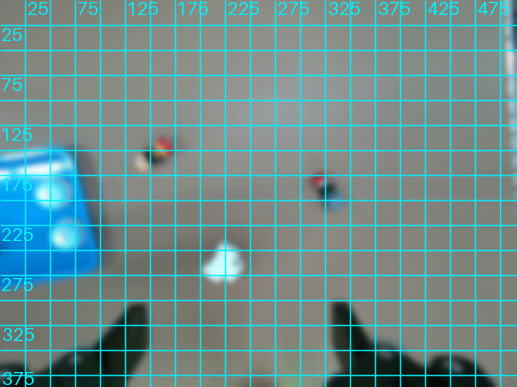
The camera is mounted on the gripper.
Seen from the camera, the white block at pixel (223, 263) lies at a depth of 25 in.
